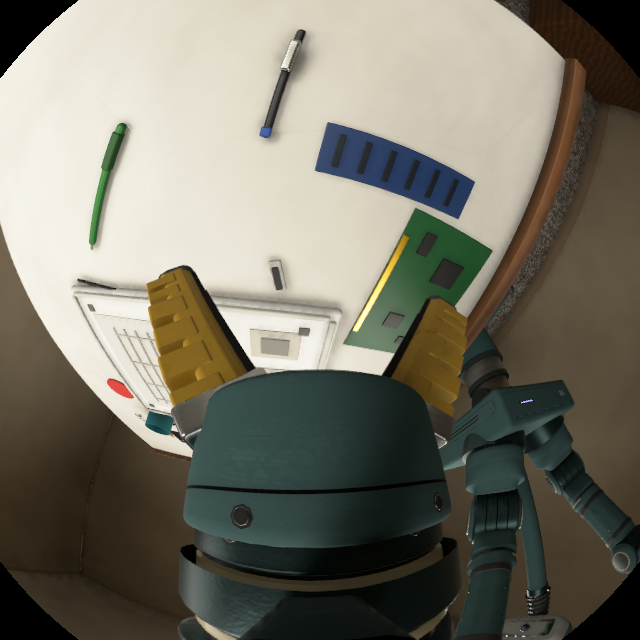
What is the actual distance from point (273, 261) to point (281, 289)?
0.04 meters

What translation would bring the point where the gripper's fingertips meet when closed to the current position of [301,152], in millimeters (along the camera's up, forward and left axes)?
(175, 103, 16)

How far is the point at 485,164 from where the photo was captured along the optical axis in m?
0.21

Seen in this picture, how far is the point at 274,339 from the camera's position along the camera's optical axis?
15.23 inches

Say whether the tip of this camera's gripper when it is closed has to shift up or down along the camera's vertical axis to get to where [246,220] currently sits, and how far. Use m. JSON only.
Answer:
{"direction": "up", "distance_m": 0.115}

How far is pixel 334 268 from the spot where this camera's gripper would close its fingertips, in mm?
219

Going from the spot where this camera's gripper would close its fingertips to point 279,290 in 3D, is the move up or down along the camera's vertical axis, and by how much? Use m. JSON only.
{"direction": "up", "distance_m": 0.033}

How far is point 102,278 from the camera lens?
303mm

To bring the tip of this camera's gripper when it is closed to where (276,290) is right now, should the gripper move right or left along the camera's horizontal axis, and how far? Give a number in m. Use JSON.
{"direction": "left", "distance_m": 0.058}

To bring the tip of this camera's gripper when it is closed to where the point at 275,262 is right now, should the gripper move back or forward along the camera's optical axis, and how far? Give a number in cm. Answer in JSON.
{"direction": "forward", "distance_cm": 19.0}

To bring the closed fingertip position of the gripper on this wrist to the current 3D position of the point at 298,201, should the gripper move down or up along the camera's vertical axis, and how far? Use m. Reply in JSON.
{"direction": "up", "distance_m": 0.131}

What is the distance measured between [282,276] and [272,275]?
1.5 centimetres

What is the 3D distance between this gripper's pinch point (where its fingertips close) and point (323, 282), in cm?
22.8

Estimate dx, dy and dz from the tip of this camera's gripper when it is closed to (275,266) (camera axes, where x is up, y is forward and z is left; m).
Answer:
(0.063, 0.194, 0.055)

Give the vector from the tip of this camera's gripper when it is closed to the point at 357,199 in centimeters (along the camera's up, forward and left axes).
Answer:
(13.5, 14.3, -4.8)

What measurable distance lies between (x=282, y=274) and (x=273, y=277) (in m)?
0.01

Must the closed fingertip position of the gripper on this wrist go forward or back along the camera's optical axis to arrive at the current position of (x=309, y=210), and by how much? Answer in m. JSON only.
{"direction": "forward", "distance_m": 0.151}

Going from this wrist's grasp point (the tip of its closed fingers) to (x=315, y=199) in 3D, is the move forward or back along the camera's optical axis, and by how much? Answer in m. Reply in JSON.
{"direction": "forward", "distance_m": 0.142}

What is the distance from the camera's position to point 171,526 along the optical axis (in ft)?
4.87

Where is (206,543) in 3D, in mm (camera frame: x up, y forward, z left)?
(-42, 28, 21)
